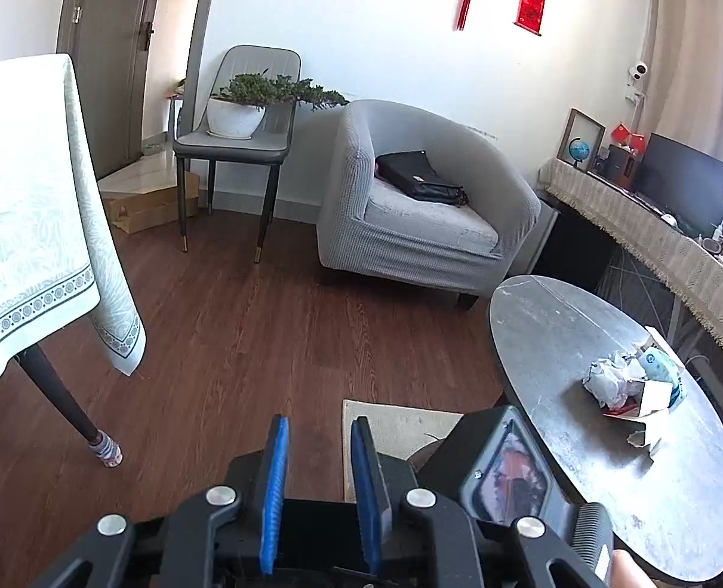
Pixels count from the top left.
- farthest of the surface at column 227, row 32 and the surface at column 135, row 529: the surface at column 227, row 32
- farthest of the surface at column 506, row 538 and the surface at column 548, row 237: the surface at column 548, row 237
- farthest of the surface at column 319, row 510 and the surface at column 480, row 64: the surface at column 480, row 64
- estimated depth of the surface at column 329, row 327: 113.7 centimetres
